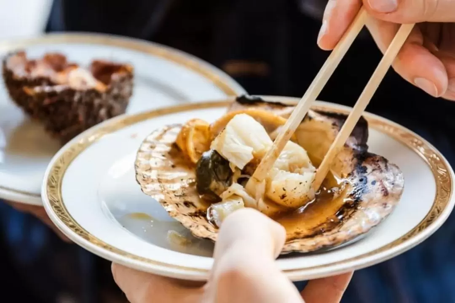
sensor-to-grilled scallop shell near column 315, row 140 distance: 40.1 centimetres
camera range to the wooden chopstick near column 309, row 98: 37.1 centimetres
sensor-to-white scallop flesh near column 291, row 178 distance: 36.6 centimetres
depth at the spot at pixel column 164, row 116: 45.5 centimetres
3D dist the spot at pixel column 351, row 151 to the white scallop flesh near column 291, row 178: 3.9 centimetres
the spot at pixel column 223, row 194 camera range: 37.1 centimetres
the spot at pixel column 325, row 138 depth: 39.6 centimetres
the spot at pixel column 351, row 151 z-depth: 38.7 centimetres
